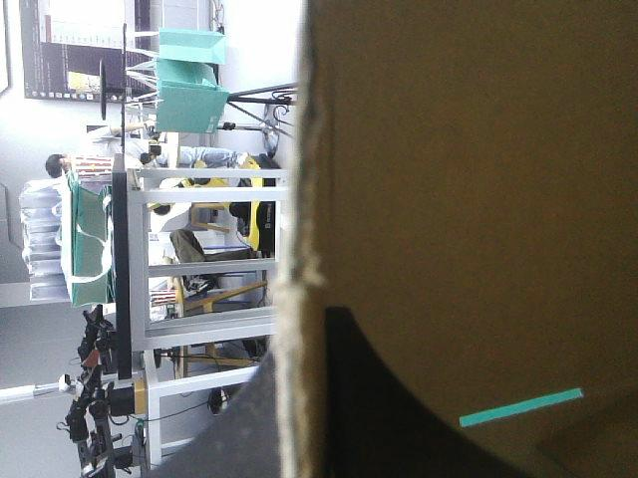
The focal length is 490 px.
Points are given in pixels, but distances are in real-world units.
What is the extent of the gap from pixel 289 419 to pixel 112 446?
236.7 cm

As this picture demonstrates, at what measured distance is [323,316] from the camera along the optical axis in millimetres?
110

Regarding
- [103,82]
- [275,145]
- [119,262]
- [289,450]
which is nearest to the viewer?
[289,450]

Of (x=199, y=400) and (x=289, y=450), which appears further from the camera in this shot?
(x=199, y=400)

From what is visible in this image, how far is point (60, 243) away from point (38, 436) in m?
1.902

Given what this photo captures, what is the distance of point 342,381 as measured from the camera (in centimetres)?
8.4

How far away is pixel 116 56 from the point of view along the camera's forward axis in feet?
17.283

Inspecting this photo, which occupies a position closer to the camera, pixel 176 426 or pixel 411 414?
pixel 411 414

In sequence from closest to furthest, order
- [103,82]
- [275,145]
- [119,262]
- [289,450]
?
[289,450], [119,262], [103,82], [275,145]

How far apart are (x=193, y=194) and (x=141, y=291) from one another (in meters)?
0.418

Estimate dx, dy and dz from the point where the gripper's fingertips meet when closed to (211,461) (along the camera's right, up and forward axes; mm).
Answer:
(-14, 1, -59)

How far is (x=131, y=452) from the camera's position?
228.6 cm

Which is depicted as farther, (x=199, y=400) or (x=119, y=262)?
(x=199, y=400)

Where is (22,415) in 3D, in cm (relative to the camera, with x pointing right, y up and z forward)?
(-200.3, -138.2, 340.9)

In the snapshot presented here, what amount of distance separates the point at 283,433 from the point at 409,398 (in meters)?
0.022

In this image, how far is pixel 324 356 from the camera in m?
0.094

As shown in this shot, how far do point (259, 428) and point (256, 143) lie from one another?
3.961 meters

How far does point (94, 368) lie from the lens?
2.077 metres

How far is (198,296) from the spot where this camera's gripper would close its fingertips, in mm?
3783

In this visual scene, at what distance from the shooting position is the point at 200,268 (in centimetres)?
283.2

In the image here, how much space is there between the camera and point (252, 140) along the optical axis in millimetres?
4027

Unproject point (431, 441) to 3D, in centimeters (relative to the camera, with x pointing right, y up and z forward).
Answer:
(1.5, -3.0, 6.5)

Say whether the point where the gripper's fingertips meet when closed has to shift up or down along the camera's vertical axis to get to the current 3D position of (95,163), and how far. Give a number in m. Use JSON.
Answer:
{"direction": "up", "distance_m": 0.265}

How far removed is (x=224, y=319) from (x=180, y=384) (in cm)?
36.1

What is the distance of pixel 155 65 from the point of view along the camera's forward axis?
2.651 metres

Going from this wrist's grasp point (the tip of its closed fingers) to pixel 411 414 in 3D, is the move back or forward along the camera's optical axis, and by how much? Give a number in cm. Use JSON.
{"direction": "back", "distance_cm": 4.7}

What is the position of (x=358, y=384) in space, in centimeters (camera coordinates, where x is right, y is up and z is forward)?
(0.7, -2.8, 8.2)
